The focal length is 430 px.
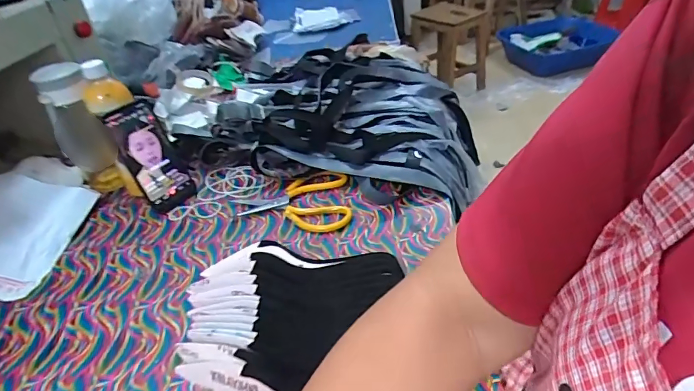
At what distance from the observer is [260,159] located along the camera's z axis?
71.6 cm

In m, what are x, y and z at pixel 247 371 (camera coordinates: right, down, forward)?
(-0.087, 0.154, 0.379)

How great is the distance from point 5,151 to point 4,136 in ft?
0.095

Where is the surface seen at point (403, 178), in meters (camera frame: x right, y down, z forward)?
(0.087, -0.026, 0.662)

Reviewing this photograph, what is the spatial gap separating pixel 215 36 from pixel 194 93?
0.754 feet

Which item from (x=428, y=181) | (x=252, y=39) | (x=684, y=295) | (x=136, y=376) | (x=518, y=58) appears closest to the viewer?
(x=684, y=295)

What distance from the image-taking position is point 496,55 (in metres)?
2.582

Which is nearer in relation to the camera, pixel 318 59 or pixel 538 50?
pixel 318 59

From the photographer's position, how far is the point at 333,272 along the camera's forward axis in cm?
50.2

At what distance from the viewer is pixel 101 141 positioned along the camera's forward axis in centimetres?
69.0

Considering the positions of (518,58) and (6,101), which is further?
(518,58)

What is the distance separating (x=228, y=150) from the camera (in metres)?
0.778

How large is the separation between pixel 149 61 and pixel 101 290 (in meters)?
0.614

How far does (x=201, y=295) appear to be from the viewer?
0.474 meters

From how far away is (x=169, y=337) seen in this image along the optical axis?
498 millimetres

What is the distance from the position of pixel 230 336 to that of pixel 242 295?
5.0 cm

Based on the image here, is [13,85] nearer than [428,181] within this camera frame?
No

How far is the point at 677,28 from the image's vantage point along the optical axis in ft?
0.608

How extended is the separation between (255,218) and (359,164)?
7.11 inches

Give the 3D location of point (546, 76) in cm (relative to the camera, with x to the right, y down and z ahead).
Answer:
(108.0, -64.1, 234.8)

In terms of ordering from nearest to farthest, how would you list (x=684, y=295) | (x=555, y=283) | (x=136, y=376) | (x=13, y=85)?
1. (x=684, y=295)
2. (x=555, y=283)
3. (x=136, y=376)
4. (x=13, y=85)

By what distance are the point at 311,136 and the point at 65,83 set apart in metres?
0.366

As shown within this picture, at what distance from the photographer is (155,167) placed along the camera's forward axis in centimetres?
66.8
